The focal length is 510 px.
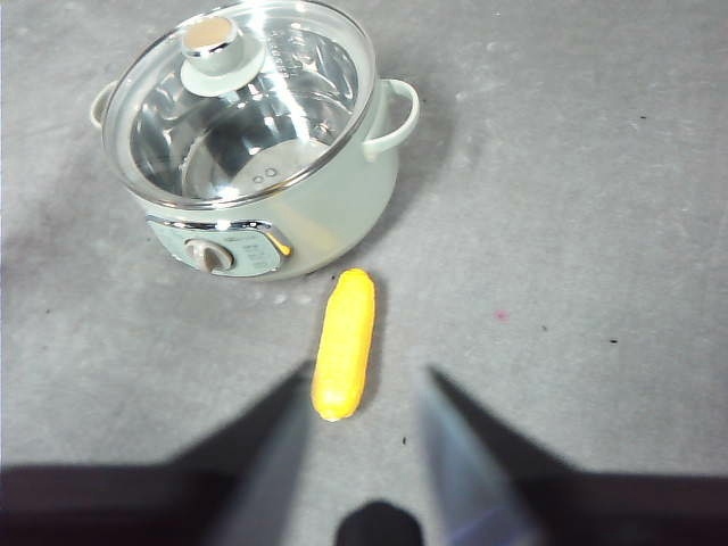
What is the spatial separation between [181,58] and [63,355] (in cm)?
30.3

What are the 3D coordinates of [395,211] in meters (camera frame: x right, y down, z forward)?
(0.022, -0.060, 0.511)

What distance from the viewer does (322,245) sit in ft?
1.446

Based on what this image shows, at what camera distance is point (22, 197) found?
610 millimetres

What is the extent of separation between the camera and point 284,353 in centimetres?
46.2

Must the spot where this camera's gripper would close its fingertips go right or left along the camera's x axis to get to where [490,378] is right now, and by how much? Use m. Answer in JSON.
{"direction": "right", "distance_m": 0.095}

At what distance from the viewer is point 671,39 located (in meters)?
0.551

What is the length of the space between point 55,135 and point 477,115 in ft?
1.721

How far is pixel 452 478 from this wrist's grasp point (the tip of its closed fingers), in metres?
0.064

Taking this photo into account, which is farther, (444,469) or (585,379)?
(585,379)

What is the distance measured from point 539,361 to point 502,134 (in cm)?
24.4

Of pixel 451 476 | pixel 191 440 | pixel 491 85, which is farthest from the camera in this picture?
pixel 491 85

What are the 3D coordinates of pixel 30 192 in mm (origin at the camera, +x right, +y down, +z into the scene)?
(-408, -94, 612)

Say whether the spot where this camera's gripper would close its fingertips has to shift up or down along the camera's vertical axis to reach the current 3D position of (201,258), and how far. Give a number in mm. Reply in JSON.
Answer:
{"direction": "up", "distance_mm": 40}

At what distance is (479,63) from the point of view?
586 mm

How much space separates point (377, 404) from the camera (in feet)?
0.362

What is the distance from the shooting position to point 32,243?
1.878 ft

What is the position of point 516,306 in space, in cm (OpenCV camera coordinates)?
(12.4, 3.0, 44.1)

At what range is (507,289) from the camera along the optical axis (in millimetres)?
451

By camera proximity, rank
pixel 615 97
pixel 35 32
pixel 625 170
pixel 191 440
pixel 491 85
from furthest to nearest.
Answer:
1. pixel 35 32
2. pixel 491 85
3. pixel 615 97
4. pixel 625 170
5. pixel 191 440

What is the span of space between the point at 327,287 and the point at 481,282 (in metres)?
0.144

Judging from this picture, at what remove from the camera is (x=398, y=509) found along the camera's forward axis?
90 millimetres

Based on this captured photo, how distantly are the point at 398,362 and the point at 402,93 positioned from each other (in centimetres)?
22.6

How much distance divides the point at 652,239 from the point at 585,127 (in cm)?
13.8

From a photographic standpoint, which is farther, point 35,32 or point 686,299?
point 35,32

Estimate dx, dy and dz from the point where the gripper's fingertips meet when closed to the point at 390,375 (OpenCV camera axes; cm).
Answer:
(1.4, 5.9, 31.1)
